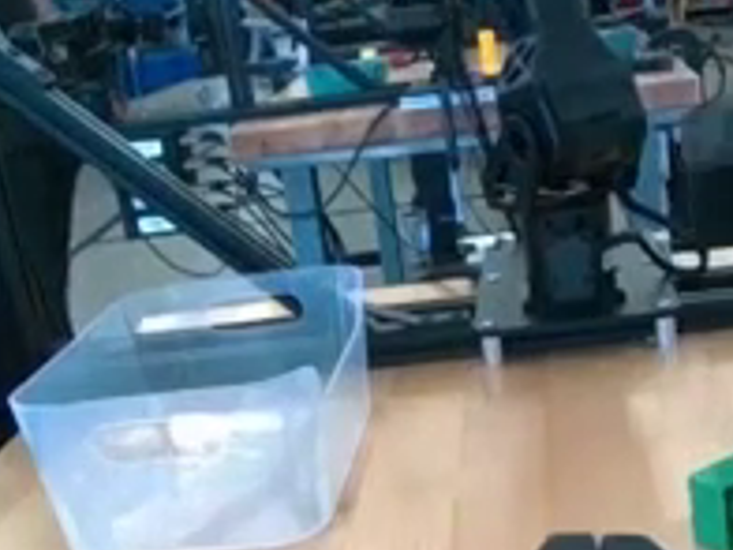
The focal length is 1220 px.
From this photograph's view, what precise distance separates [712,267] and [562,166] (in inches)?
5.63

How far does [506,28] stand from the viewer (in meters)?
0.751

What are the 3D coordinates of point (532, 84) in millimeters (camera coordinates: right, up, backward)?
(101, 112, -719)

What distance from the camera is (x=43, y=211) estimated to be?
32.37 inches

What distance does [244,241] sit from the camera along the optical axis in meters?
0.756

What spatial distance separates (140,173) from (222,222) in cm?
5.6

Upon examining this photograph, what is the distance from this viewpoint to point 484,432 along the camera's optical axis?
24.90 inches

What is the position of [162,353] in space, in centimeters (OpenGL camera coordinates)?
(-11.8, -4.8, -72.7)

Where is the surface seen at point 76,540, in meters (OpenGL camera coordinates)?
(-0.131, -0.122, -0.556)

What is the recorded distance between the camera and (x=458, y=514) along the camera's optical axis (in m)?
0.539

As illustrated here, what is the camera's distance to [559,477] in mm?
560

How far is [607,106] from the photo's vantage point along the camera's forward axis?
2.361ft

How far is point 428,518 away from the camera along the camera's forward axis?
544mm

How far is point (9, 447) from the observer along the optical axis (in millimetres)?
725

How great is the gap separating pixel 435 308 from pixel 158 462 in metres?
0.317
